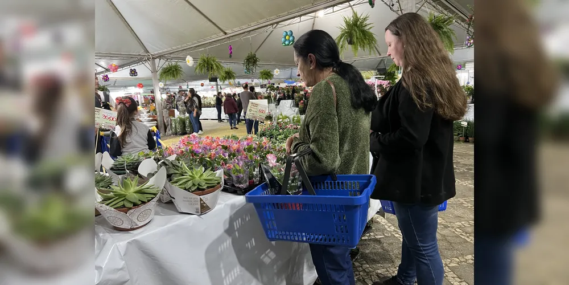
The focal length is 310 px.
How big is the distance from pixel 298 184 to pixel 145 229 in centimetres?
66

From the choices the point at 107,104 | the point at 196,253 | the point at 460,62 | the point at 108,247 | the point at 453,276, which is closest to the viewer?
the point at 108,247

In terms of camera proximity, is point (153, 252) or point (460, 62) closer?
point (153, 252)

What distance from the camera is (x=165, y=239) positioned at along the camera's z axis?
3.98 ft

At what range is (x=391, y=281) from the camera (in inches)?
78.0

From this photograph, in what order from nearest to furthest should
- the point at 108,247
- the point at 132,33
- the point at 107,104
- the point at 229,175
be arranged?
the point at 108,247, the point at 229,175, the point at 107,104, the point at 132,33

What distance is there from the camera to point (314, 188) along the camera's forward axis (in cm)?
154

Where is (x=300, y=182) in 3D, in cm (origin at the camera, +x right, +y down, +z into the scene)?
(7, 19, 144)

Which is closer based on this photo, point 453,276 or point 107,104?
point 453,276

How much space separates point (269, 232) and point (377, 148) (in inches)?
26.3

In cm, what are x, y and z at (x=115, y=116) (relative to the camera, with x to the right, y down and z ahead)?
(-113, -17, 208)

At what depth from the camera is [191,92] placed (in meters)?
9.16

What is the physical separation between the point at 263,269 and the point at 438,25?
329 centimetres

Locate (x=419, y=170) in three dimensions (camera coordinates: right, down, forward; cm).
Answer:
(62, 13, 142)

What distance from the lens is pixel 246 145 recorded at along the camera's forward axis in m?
2.01

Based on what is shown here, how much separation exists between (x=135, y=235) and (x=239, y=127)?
9.62m

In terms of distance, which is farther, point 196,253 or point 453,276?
point 453,276

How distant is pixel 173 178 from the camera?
4.60ft

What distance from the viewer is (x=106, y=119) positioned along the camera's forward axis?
6.70 feet

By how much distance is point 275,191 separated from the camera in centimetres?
137

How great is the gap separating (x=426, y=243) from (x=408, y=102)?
68 cm

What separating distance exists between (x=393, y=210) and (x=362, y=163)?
0.75m

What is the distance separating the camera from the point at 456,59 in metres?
14.2
